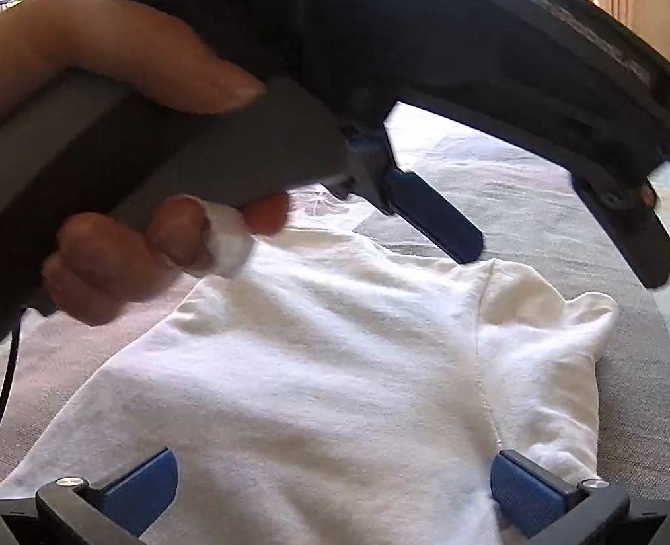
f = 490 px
Find the distance between the point at column 461, row 186 and the point at column 265, row 323. Report lengths in meters.
0.326 meters
I need to know if the point at column 601, row 362 is closer than 0.1 meters to the camera. Reply YES or NO.
NO
The point at column 485, row 387 and the point at column 461, row 186: which of them is farther from the lens?
The point at column 461, row 186
Estimate the true distance between the point at column 601, row 362 and the point at column 349, row 495. Report lengths in meters.
0.153 meters
How much further away from here is the point at column 265, row 323 than the point at column 281, row 497, in meters?
0.094 meters
Please report the distance between the lens and the point at column 349, row 495. Report lengths in meters.
0.155 meters
